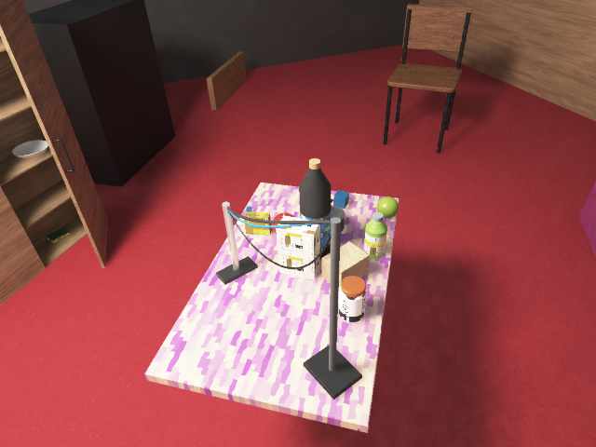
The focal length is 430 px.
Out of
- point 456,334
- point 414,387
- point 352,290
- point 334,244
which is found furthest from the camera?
point 456,334

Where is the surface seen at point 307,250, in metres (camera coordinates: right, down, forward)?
(0.026, 0.074, 1.147)

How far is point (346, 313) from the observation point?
106.3cm

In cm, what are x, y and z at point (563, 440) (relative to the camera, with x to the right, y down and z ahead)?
(88.9, 72.7, 142.6)

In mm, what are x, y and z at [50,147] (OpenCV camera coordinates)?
(-1011, -310, 1745)

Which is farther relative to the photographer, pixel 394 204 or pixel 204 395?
pixel 204 395

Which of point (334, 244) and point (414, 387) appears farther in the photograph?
point (414, 387)

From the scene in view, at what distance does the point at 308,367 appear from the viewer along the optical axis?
3.185 ft

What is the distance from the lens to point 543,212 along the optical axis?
240.6 centimetres

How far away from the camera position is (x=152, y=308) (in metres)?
1.95

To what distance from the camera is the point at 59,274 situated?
7.045ft

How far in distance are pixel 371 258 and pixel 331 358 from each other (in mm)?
413

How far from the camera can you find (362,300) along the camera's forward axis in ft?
3.41

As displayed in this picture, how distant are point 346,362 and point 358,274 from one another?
0.923ft

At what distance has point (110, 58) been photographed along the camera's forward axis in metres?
2.51

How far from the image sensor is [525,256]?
83.91 inches

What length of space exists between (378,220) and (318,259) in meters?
0.20

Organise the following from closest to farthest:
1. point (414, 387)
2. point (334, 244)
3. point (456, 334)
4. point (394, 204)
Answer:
point (334, 244) < point (394, 204) < point (414, 387) < point (456, 334)

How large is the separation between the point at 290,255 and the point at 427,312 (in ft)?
3.16

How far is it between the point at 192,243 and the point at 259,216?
1.07 meters

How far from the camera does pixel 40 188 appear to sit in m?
2.27

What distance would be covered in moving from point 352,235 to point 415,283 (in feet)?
2.62

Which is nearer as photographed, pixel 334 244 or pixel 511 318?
pixel 334 244
